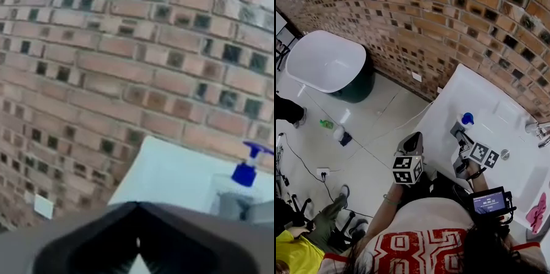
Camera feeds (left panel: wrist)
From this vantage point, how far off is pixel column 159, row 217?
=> 9.0 centimeters
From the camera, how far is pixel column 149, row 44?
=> 46.7 centimeters
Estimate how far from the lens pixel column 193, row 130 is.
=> 50.2 centimeters
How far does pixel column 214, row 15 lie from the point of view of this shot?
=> 41.1 centimeters
